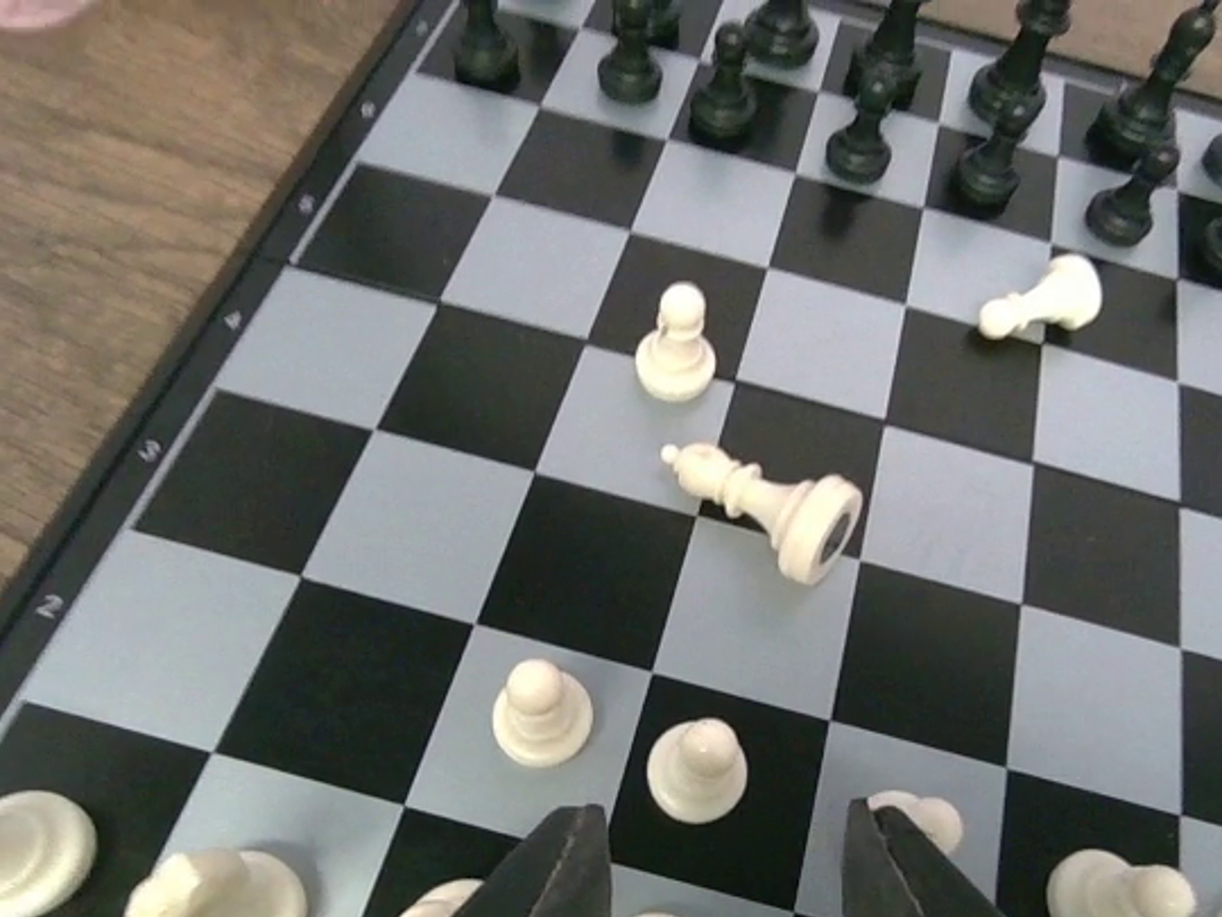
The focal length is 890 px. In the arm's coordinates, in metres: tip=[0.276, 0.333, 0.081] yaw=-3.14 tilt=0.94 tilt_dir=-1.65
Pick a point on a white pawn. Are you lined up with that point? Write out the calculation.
White pawn: at (673, 347)
Where the gripper would land if lowered vertically: (692, 909)
Error right in the image ~ -0.007 m
Error up in the image ~ 0.097 m
Image right, in the arm's axes = (cos(yaw), sin(yaw)) = (cos(-3.14), sin(-3.14)) = (-1.000, -0.002)
Image up, in the arm's axes = (-sin(yaw), cos(yaw)) = (0.002, -1.000)
Move = error right * image right + error up * image up = -0.007 * (-1.000, -0.002) + 0.097 * (0.002, -1.000) = (0.007, -0.097) m
New position = tip + move = (0.276, 0.333) + (0.007, -0.097) = (0.283, 0.236) m
Distance to move = sqrt(0.007**2 + (-0.097)**2) = 0.097 m
Lined up (within 0.02 m)? 0.097 >= 0.02, so no
